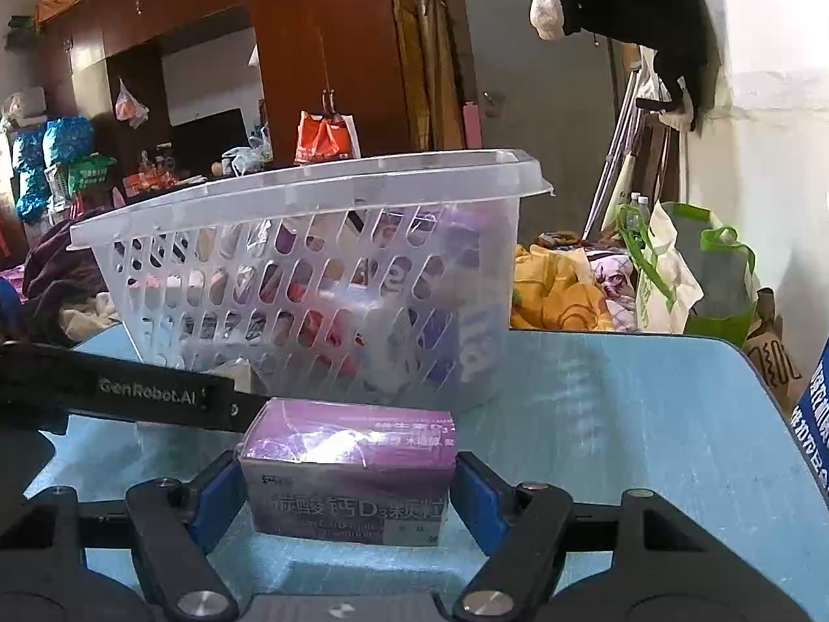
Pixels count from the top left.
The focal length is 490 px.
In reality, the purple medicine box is 53 millimetres wide.
